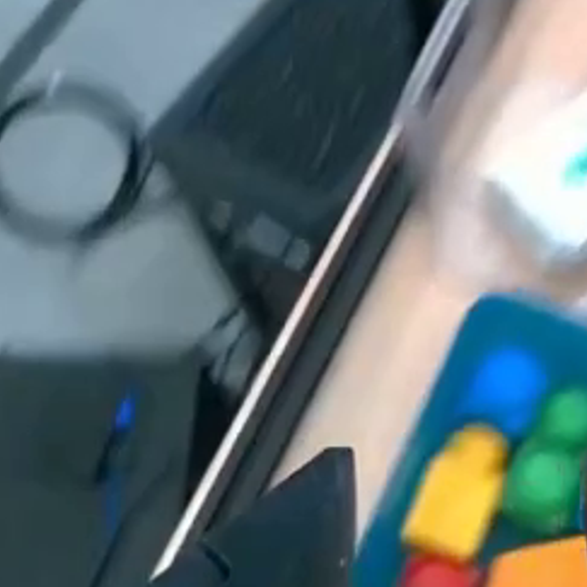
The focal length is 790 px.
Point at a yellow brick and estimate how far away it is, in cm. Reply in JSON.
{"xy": [452, 508], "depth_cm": 33.7}
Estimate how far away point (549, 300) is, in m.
0.412
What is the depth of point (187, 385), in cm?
80.3
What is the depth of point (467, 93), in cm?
46.9
